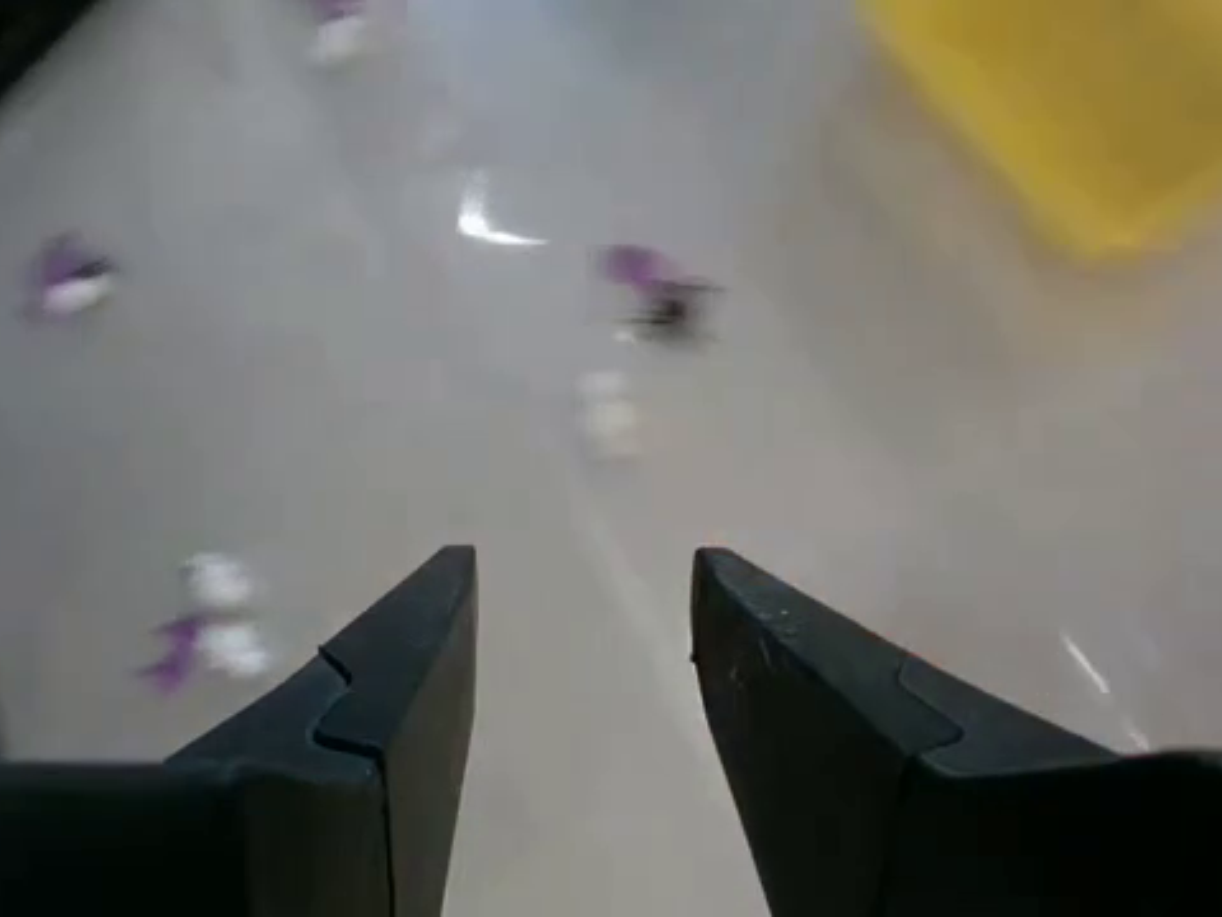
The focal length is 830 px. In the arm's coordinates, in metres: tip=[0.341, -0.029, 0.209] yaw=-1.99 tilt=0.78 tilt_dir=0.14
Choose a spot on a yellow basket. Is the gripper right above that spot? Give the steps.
Yellow basket: at (1131, 103)
Where the gripper would land: (830, 654)
Error right in the picture: about 0.115 m
Error up in the picture: about 0.175 m
Picture right, in the arm's axes = (cos(yaw), sin(yaw)) = (cos(-1.99), sin(-1.99)) = (-0.407, -0.913)
Picture up, in the arm's axes = (-sin(yaw), cos(yaw)) = (0.913, -0.407)
Move = error right * picture right + error up * picture up = 0.115 * (-0.407, -0.913) + 0.175 * (0.913, -0.407) = (0.113, -0.176) m
Target = tip + move = (0.341, -0.029) + (0.113, -0.176) = (0.454, -0.205) m
Length of the move = sqrt(0.113^2 + (-0.176)^2) = 0.209 m
Lined up (within 0.02 m)? 0.209 >= 0.02, so no
